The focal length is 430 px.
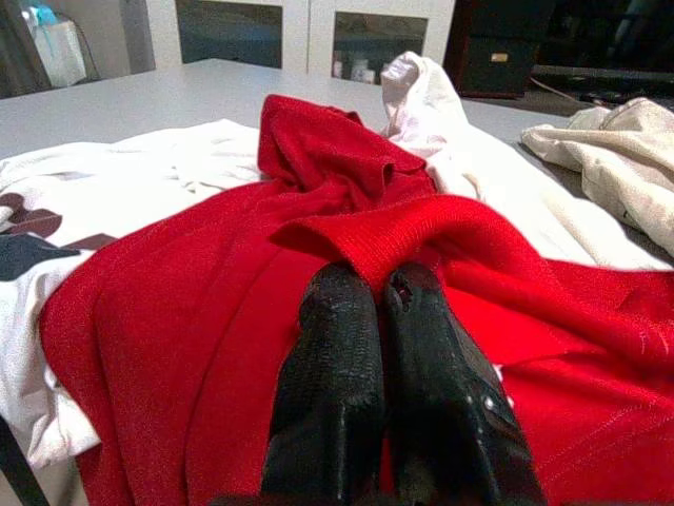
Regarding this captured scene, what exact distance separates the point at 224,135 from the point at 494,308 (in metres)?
0.454

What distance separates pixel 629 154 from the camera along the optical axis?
440mm

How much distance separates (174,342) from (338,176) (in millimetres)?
158

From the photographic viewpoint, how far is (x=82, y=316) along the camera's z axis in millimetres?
208

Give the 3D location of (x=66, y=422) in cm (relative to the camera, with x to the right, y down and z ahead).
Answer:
(-14.7, 9.2, 21.6)

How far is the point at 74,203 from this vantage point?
33.9cm

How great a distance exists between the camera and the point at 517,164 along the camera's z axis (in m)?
0.398

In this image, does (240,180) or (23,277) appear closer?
(23,277)

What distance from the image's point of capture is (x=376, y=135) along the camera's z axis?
0.334 metres

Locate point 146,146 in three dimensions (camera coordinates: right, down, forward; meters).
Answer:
(-0.219, -0.110, 0.457)

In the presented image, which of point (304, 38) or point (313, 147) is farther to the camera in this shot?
point (304, 38)

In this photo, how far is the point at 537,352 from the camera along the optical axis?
4.77 inches

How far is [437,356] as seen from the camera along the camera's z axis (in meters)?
0.063

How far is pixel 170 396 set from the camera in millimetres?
171

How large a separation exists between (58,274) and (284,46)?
1.134 meters

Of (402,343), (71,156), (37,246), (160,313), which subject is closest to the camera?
(402,343)

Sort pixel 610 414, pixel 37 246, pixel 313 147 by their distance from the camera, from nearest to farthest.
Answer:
pixel 610 414
pixel 37 246
pixel 313 147

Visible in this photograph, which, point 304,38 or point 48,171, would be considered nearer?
point 48,171

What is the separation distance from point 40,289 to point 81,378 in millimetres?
55

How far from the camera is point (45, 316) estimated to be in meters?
0.213

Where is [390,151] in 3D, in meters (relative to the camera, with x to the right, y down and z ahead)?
(0.032, -0.072, 0.317)

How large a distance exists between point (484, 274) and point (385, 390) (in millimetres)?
65

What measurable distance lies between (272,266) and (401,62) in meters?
0.317
